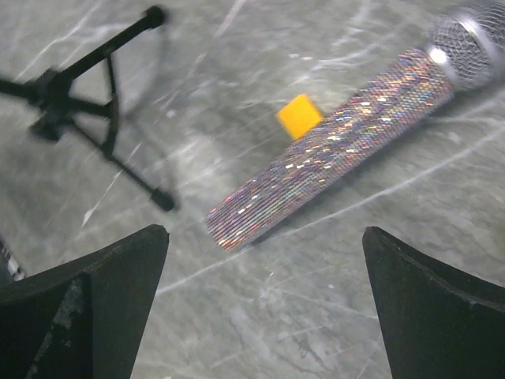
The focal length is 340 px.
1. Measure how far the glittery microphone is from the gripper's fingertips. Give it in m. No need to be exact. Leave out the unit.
0.15
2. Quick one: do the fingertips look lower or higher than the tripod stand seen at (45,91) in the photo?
lower
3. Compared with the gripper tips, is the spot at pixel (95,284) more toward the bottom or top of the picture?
bottom
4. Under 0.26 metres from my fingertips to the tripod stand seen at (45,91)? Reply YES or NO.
YES
